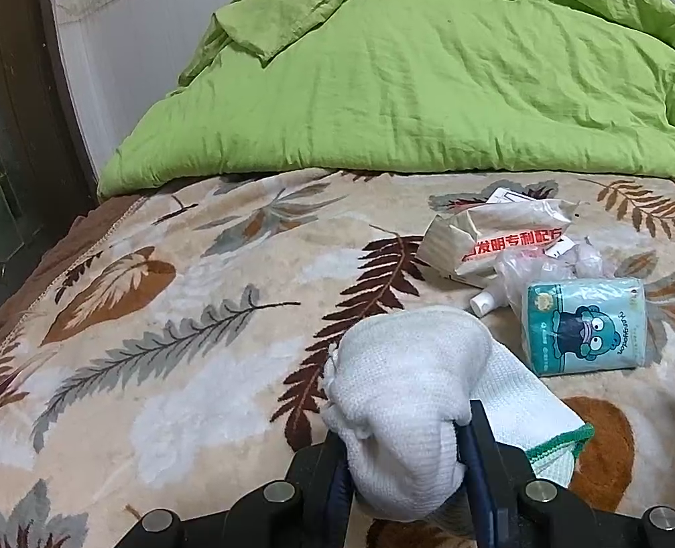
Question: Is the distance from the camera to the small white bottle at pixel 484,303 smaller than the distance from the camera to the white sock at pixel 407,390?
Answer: no

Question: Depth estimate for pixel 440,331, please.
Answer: 4.0 in

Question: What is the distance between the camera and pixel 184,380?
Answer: 10.4 in

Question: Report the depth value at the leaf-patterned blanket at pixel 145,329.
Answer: 13.0 in

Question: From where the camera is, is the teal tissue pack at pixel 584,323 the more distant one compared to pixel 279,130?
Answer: no

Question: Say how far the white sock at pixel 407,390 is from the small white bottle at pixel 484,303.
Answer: 8.0 in

